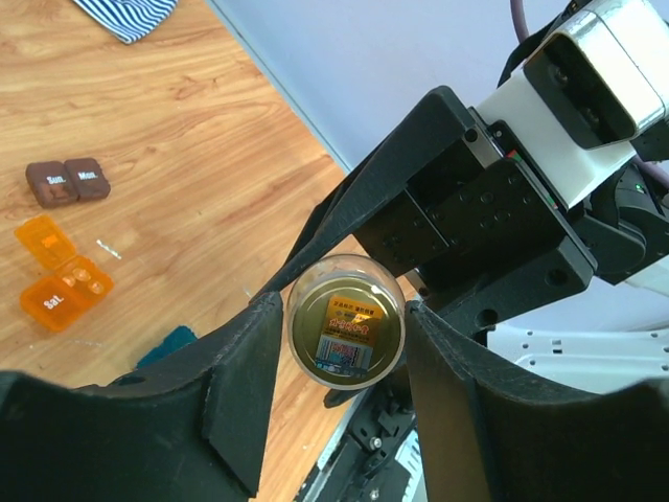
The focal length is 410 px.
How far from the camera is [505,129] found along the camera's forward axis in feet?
0.556

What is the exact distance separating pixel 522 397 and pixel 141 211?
0.430 m

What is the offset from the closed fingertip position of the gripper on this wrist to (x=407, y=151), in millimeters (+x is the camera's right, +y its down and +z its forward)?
(28, -61, 17)

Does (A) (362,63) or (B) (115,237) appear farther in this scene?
(A) (362,63)

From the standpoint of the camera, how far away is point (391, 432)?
1.588ft

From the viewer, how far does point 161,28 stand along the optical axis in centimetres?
54.3

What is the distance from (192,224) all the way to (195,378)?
1.322ft

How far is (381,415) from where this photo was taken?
1.589 ft

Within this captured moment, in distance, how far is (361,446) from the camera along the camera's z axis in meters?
0.459

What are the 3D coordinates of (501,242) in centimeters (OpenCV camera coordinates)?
(7.2, -0.6, 18.2)

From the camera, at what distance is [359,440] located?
0.458 meters

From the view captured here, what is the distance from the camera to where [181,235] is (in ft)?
1.424

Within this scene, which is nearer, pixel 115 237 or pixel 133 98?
pixel 115 237

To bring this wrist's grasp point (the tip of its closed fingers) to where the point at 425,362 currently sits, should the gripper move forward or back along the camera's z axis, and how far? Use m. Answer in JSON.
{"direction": "back", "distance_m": 0.046}

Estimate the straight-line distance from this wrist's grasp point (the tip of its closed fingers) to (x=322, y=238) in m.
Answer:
0.038

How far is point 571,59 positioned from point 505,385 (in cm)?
11.0

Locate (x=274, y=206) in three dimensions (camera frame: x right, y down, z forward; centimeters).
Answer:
(-8.7, -6.3, 53.7)

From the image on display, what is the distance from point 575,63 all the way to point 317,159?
0.527 meters

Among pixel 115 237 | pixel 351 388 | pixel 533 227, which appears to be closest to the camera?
pixel 351 388

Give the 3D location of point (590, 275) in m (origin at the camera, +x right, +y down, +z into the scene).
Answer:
(0.100, 0.008, 0.162)

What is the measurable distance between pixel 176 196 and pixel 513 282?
1.267 feet

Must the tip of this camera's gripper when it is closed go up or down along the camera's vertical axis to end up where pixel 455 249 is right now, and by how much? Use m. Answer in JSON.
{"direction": "up", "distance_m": 0.021}

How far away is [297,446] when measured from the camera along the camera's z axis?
41.4cm

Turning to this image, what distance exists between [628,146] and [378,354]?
12.0 centimetres

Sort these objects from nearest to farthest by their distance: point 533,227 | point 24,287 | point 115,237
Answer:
point 533,227 < point 24,287 < point 115,237

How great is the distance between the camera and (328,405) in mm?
184

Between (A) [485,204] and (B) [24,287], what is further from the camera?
(B) [24,287]
